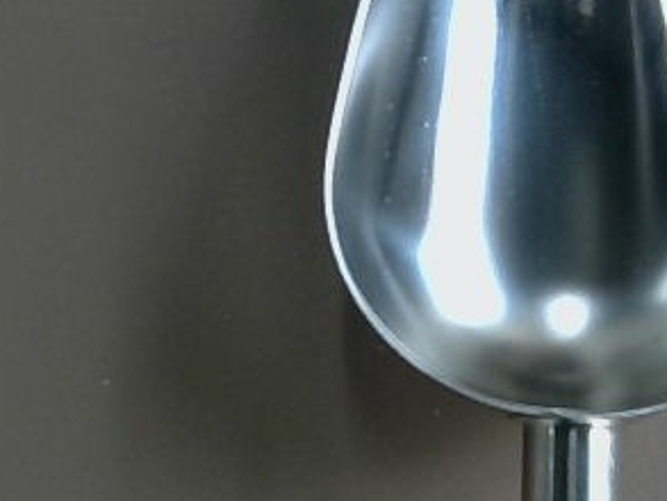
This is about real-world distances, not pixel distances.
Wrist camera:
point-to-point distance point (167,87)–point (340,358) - 0.073 m
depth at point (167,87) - 0.247 m
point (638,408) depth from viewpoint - 0.175 m
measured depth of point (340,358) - 0.233 m
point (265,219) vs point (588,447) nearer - point (588,447)
